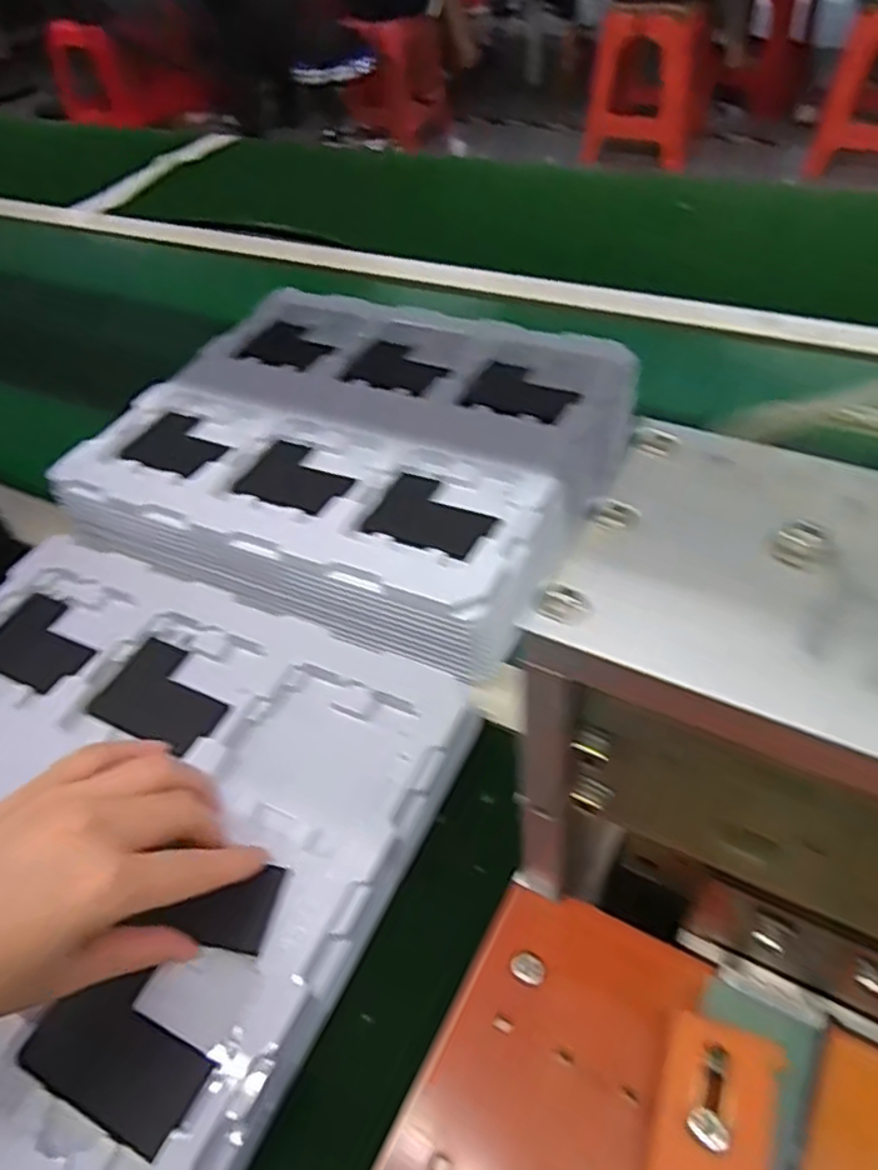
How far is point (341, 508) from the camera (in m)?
0.52
